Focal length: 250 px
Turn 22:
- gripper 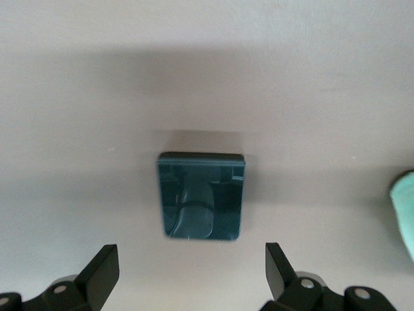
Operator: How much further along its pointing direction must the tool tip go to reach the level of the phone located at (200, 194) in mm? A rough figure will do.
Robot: 58
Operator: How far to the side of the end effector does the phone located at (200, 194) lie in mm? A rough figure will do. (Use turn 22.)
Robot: right by 5
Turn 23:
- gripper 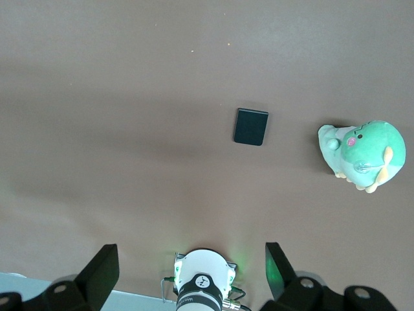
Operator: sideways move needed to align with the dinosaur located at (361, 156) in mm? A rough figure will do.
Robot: right by 289
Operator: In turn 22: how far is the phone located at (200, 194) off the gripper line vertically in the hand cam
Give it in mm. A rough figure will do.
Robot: up by 20
